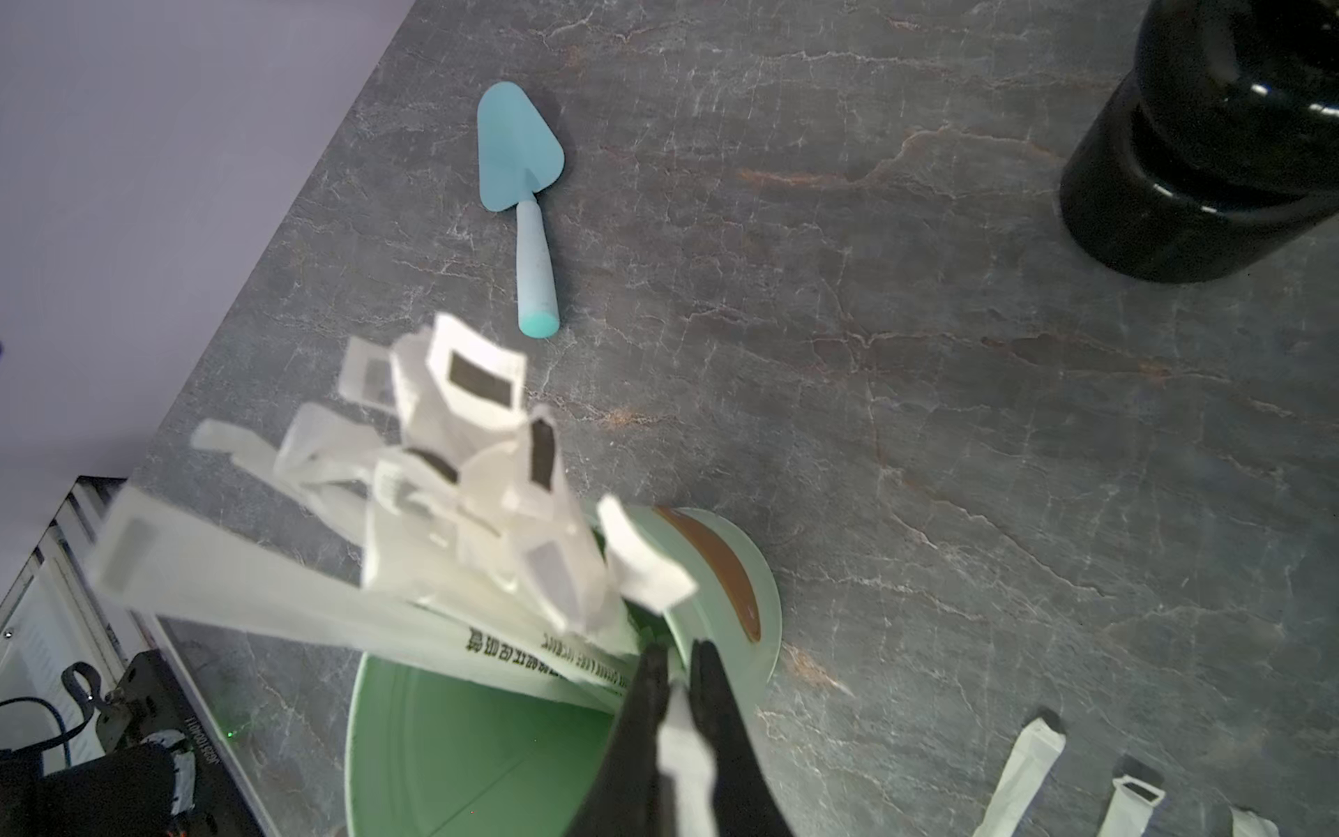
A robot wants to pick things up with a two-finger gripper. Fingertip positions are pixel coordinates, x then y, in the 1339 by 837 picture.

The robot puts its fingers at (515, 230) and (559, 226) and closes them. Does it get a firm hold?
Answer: Yes

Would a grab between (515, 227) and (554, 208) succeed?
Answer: Yes

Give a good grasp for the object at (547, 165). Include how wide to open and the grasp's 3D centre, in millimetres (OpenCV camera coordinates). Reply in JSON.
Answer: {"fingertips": [[506, 229], [566, 210]], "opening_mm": 51, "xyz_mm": [-100, -128, 345]}

